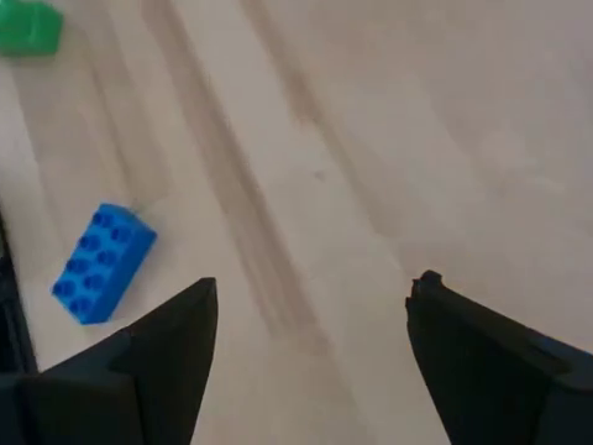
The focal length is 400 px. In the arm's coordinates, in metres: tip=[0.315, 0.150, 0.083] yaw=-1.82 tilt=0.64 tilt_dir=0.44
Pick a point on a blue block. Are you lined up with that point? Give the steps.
Blue block: at (117, 239)
Where the gripper would land if lowered vertically: (374, 285)
Error right in the picture ≈ -0.134 m
Error up in the picture ≈ 0.024 m
Picture right, in the arm's axes = (cos(yaw), sin(yaw)) = (cos(-1.82), sin(-1.82)) = (-0.247, -0.969)
Picture up, in the arm's axes = (-sin(yaw), cos(yaw)) = (0.969, -0.247)
Move = error right × picture right + error up × picture up = -0.134 × (-0.247, -0.969) + 0.024 × (0.969, -0.247) = (0.056, 0.124) m
Target = tip + move = (0.315, 0.150) + (0.056, 0.124) = (0.371, 0.274) m
Distance to move = √(0.056² + 0.124²) = 0.136 m
Lined up (within 0.02 m)? 0.136 ≥ 0.02, so no
